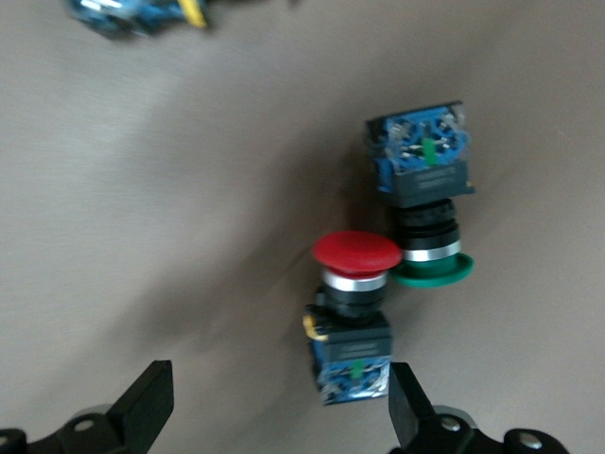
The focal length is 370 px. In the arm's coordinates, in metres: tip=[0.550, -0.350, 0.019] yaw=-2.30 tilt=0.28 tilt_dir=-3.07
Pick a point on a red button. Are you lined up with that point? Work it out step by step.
Red button: at (354, 285)
Going straight down, the gripper lands at: (275, 337)
Offset right in the image ≈ 0.032 m
Offset up in the image ≈ 0.038 m
Image right, in the arm's axes = (cos(yaw), sin(yaw)) = (cos(-2.30), sin(-2.30)) = (-0.666, -0.746)
Image up, in the arm's axes = (-sin(yaw), cos(yaw)) = (0.746, -0.666)
Move = offset right × image right + offset up × image up = 0.032 × (-0.666, -0.746) + 0.038 × (0.746, -0.666) = (0.007, -0.049) m
New position = tip + move = (0.550, -0.350) + (0.007, -0.049) = (0.557, -0.399) m
Distance to move = √(0.007² + (-0.049)²) = 0.049 m
Lined up (within 0.02 m)? 0.049 ≥ 0.02, so no
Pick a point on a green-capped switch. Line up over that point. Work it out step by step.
Green-capped switch: at (424, 209)
Going straight down, the gripper lands at: (275, 337)
Offset right in the image ≈ 0.064 m
Offset up in the image ≈ 0.069 m
Image right, in the arm's axes = (cos(yaw), sin(yaw)) = (cos(-2.30), sin(-2.30)) = (-0.666, -0.746)
Image up, in the arm's axes = (-sin(yaw), cos(yaw)) = (0.746, -0.666)
Move = offset right × image right + offset up × image up = 0.064 × (-0.666, -0.746) + 0.069 × (0.746, -0.666) = (0.009, -0.094) m
New position = tip + move = (0.550, -0.350) + (0.009, -0.094) = (0.559, -0.444) m
Distance to move = √(0.009² + (-0.094)²) = 0.094 m
Lined up to begin with (within 0.02 m)? 0.094 ≥ 0.02, so no
